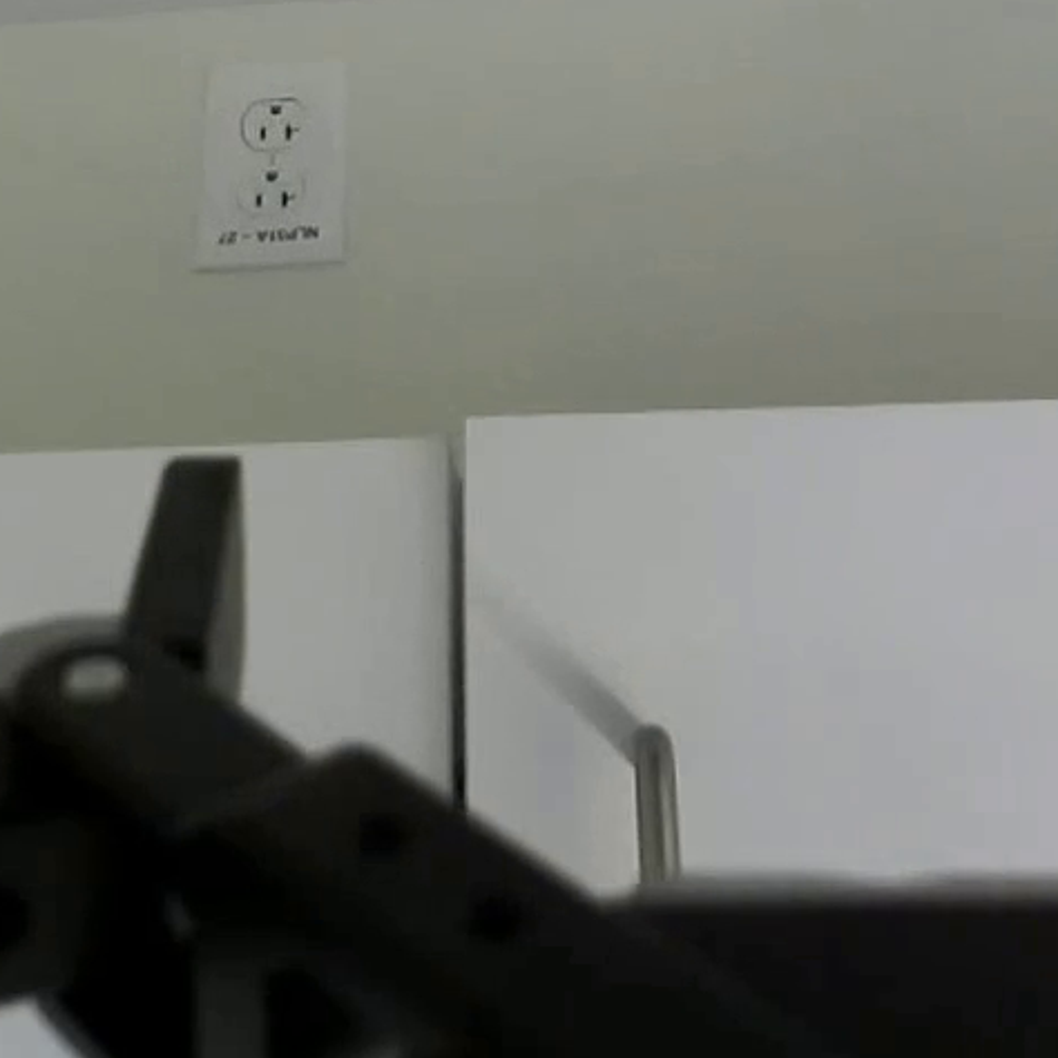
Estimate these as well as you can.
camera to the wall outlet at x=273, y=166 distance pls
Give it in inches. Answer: Roughly 32.3 inches from the viewpoint.
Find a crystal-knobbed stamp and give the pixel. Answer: No crystal-knobbed stamp in view, so I can't say.
